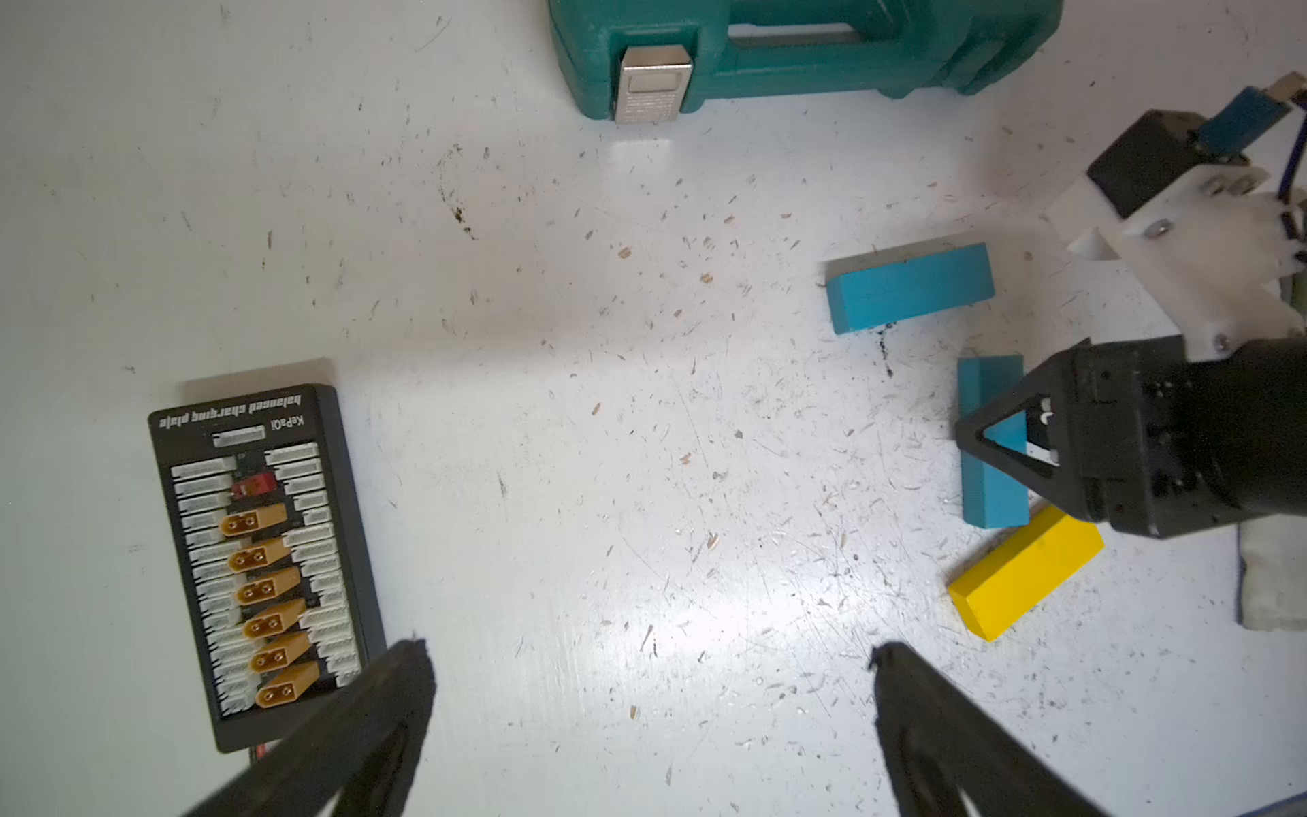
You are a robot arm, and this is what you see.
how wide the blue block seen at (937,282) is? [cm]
2.8 centimeters
